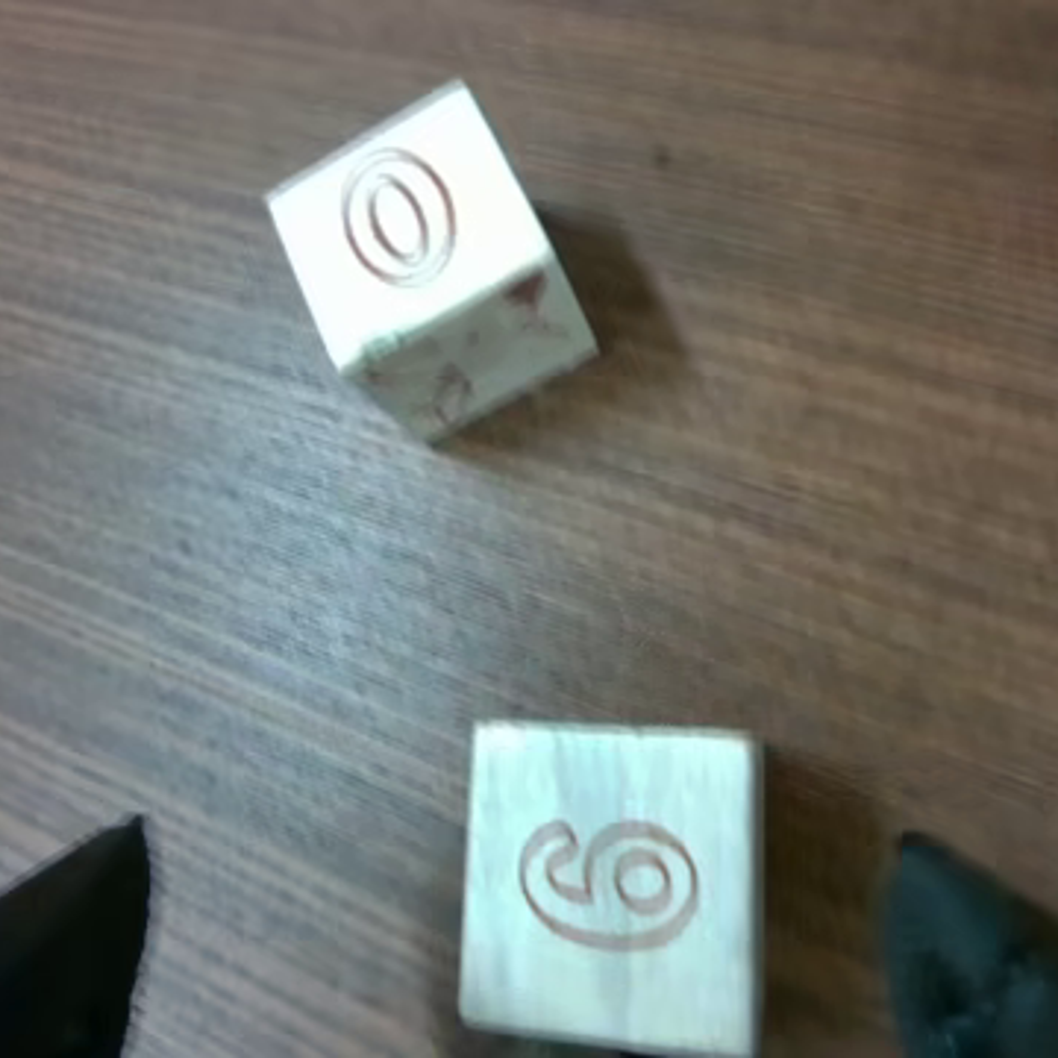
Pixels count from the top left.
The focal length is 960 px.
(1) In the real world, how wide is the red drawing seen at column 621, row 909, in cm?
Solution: roughly 1.2cm
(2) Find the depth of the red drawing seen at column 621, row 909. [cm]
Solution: roughly 9.5cm
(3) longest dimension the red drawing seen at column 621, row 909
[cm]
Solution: roughly 1.8cm
